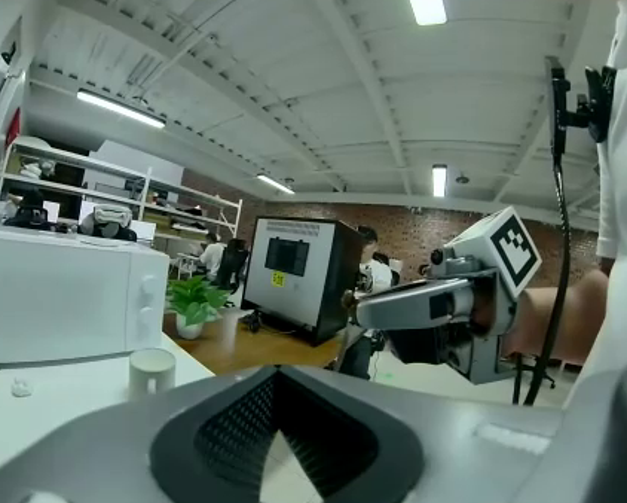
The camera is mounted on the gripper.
camera depth of pixel [339, 58]: 1.83 m
pixel [179, 368] or pixel [312, 69] in front: pixel [179, 368]
pixel [433, 232] or pixel [146, 235] in front: pixel [146, 235]
spatial distance pixel [339, 58] to pixel [179, 368]: 2.62 m
range pixel [146, 235] to pixel [410, 216]: 4.72 m
